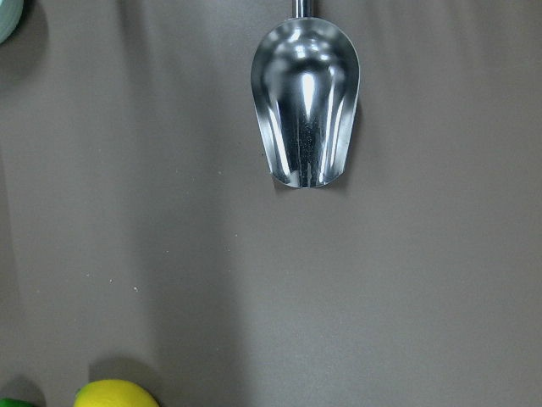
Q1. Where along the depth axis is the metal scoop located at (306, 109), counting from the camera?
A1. 35.3 cm

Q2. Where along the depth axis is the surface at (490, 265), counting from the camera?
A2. 36.7 cm

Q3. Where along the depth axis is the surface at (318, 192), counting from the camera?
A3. 38.0 cm

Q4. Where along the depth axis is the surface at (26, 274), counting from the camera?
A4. 39.9 cm

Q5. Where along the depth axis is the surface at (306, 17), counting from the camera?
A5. 33.7 cm

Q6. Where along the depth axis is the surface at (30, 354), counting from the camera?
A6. 39.6 cm

